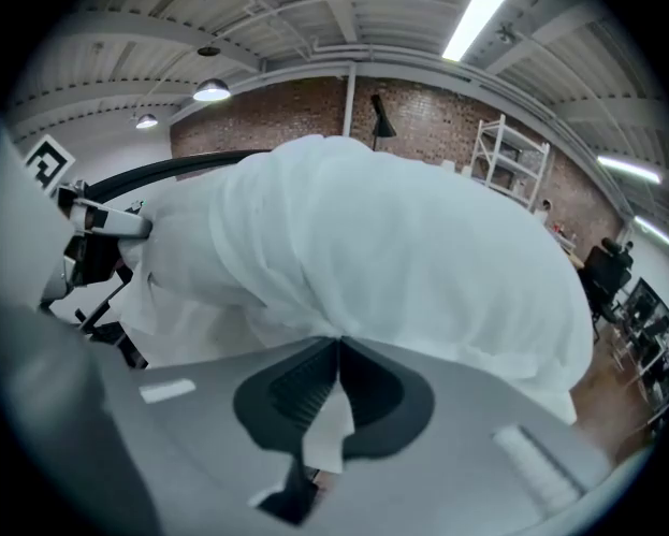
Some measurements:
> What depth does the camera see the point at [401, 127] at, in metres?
1.906 metres.
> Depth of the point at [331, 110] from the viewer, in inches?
79.2 inches.
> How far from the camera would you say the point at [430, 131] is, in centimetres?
180.0 centimetres.
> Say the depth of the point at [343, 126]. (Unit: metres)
2.138 metres.
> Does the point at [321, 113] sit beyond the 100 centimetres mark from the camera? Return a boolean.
True
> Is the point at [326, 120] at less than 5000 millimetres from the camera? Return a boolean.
True
